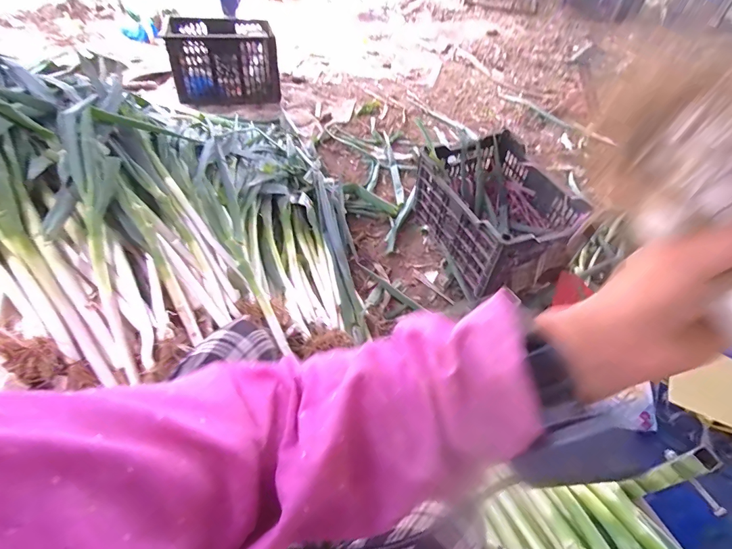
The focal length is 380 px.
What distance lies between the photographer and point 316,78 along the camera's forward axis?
200.6 cm

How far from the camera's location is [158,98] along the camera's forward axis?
5.736 ft

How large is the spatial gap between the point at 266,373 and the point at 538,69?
246.6 cm

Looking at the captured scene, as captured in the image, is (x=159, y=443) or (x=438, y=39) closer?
(x=159, y=443)

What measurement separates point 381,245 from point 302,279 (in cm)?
34.5

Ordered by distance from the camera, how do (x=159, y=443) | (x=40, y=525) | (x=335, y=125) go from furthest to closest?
(x=335, y=125) > (x=159, y=443) > (x=40, y=525)

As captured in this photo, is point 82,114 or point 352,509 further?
point 82,114

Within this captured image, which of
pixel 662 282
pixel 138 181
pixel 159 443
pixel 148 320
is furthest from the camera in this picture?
pixel 138 181

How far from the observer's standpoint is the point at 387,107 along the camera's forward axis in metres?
1.838

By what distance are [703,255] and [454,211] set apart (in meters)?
0.947

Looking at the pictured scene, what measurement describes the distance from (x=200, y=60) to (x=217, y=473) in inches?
74.38

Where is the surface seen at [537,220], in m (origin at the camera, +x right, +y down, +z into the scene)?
(0.548, -0.172, 1.211)

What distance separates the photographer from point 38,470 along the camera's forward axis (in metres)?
0.151

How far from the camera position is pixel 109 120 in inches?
35.26

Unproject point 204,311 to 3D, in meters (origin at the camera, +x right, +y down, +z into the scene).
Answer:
(-0.360, 0.082, 0.847)

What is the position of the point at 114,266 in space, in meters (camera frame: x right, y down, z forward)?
(-0.521, -0.018, 0.787)

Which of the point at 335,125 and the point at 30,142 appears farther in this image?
the point at 335,125

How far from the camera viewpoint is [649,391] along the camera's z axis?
2.961 ft

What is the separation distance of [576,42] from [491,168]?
1.712 m

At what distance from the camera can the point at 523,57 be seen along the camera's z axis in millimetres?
2233

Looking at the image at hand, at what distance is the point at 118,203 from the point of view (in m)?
0.770

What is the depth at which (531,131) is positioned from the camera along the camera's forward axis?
1.758 metres

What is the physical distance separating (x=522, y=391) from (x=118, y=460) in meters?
0.212
